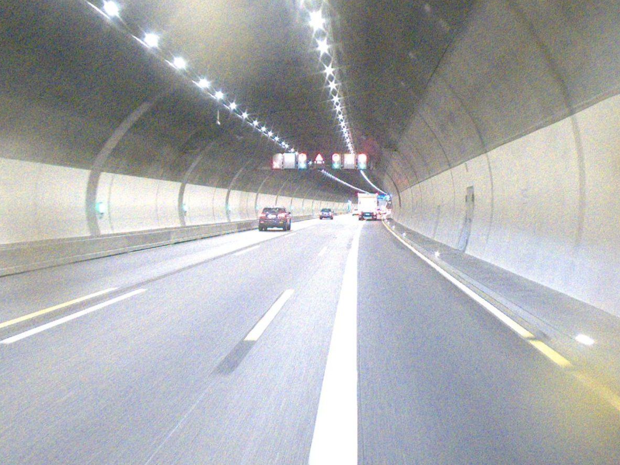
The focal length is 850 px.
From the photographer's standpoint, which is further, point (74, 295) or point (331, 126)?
point (331, 126)

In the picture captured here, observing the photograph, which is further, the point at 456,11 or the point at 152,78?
the point at 152,78

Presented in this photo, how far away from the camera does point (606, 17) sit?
10969 millimetres

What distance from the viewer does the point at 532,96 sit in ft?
54.2

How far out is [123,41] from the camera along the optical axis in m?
31.3

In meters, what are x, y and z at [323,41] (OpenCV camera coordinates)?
(0.53, -7.06, 32.84)

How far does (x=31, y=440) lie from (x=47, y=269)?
604 inches

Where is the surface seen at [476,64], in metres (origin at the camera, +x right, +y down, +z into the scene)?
(3.92, -3.75, 19.63)

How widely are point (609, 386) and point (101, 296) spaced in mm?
9808

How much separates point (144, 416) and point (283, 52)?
107 ft

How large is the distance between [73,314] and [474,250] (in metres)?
16.1

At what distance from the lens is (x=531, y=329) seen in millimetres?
10828

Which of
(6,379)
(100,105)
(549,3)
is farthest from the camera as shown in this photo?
(100,105)

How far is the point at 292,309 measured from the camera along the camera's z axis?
1306cm

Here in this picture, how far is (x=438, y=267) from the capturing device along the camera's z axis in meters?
22.0

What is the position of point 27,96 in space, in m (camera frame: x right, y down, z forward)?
(-9.64, -4.44, 29.80)

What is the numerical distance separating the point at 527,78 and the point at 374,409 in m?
11.3

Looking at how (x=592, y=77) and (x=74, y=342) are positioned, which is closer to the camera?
(x=74, y=342)

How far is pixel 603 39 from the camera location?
11.6 metres

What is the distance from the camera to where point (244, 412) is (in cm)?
661

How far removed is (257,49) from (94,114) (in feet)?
24.4

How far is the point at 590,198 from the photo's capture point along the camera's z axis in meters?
13.9

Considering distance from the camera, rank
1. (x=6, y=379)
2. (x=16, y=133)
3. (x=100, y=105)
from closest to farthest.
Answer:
(x=6, y=379), (x=16, y=133), (x=100, y=105)
